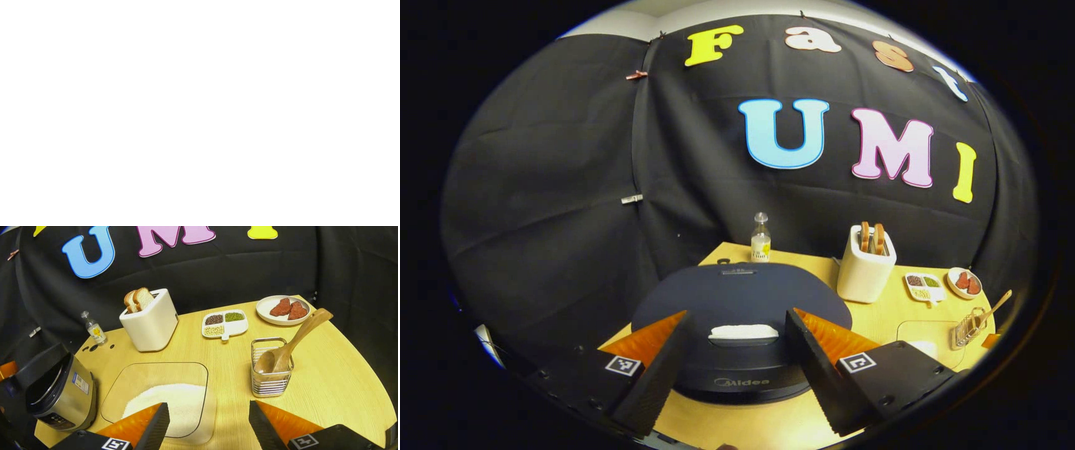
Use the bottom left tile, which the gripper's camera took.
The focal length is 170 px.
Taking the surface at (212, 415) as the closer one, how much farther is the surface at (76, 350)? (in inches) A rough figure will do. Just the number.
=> 23
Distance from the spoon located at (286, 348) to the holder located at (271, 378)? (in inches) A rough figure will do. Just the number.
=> 3
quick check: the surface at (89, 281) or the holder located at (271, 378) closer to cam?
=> holder located at (271, 378)
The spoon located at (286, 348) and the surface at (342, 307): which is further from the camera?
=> surface at (342, 307)
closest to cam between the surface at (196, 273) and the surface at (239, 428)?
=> surface at (239, 428)
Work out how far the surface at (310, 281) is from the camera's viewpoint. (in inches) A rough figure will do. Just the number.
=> 29
